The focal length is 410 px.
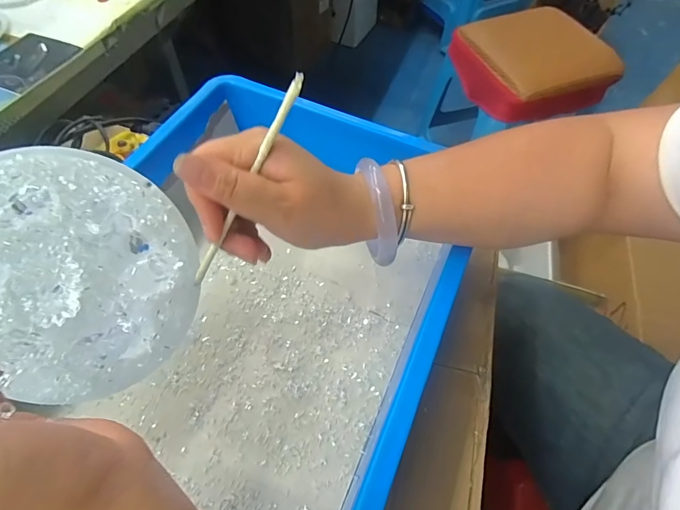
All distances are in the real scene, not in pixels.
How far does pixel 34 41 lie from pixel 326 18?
1.326 m

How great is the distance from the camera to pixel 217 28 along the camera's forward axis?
4.782 feet

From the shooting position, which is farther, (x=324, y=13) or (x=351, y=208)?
(x=324, y=13)

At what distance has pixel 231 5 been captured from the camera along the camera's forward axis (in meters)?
1.419

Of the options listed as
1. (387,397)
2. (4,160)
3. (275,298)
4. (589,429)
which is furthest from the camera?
(589,429)

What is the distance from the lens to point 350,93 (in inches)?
67.95

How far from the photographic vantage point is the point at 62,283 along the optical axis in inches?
7.70

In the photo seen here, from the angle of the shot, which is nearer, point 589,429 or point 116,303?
point 116,303

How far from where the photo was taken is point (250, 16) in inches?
57.56

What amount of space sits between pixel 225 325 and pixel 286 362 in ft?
0.201

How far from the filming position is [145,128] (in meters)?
0.441

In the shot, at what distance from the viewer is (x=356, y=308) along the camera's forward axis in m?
0.360

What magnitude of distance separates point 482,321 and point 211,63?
1.523m

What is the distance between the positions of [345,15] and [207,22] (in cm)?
53.7

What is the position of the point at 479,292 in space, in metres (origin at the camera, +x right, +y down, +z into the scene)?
(0.125, 0.034, 0.365)

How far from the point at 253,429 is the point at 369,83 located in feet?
5.563

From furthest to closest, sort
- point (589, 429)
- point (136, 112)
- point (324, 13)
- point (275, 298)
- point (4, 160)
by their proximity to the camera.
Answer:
point (324, 13)
point (136, 112)
point (589, 429)
point (275, 298)
point (4, 160)

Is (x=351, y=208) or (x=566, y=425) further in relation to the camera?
(x=566, y=425)

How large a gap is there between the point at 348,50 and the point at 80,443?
183.1 centimetres

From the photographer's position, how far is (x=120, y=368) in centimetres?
22.0

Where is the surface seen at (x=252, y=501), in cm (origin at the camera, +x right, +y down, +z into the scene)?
(-5.9, 16.5, 27.1)

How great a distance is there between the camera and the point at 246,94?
1.258ft

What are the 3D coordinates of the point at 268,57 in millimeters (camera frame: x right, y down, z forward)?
(-278, -769, 1584)
